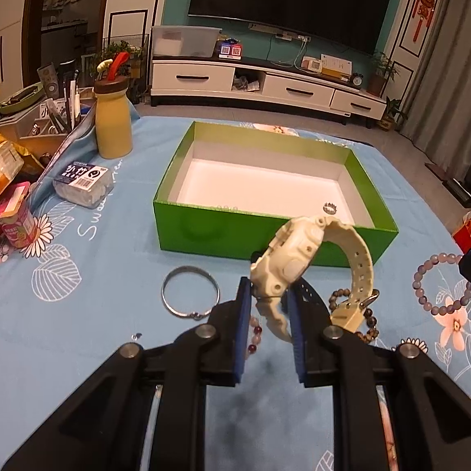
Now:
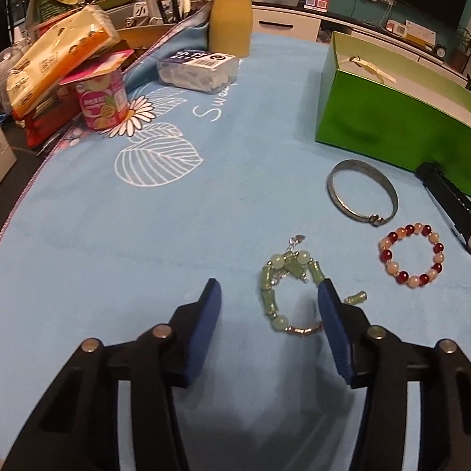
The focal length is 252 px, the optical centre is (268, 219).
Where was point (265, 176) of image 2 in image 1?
[119, 288]
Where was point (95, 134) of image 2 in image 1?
[17, 252]
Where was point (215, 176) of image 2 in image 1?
[88, 292]
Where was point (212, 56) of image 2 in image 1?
[90, 172]
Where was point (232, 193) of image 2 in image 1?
[98, 305]
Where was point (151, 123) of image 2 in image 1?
[50, 244]
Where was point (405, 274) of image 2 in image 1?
hidden
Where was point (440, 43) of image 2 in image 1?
[356, 71]
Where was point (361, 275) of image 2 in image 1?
hidden
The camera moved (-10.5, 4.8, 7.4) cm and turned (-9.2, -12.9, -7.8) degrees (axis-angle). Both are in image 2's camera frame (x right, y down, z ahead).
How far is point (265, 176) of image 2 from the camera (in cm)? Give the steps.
Same point in image 1: (119, 288)
Lens distortion: too large to triangulate
Estimated depth ≈ 18.6 cm
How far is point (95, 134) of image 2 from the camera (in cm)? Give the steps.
Same point in image 1: (17, 252)
Lens distortion: too large to triangulate
Estimated depth ≈ 19.3 cm
